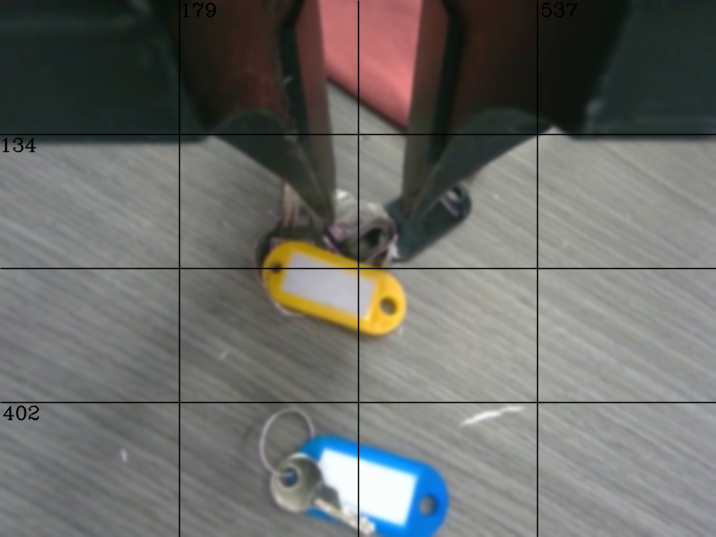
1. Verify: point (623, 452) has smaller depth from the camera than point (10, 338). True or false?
False.
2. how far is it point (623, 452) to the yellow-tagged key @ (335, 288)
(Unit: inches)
4.7 inches.
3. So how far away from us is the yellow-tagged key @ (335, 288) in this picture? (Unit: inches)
5.6 inches.
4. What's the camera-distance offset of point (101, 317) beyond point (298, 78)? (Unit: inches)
2.5 inches.
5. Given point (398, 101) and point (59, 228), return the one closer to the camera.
Point (59, 228).
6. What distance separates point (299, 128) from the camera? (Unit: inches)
2.8 inches.
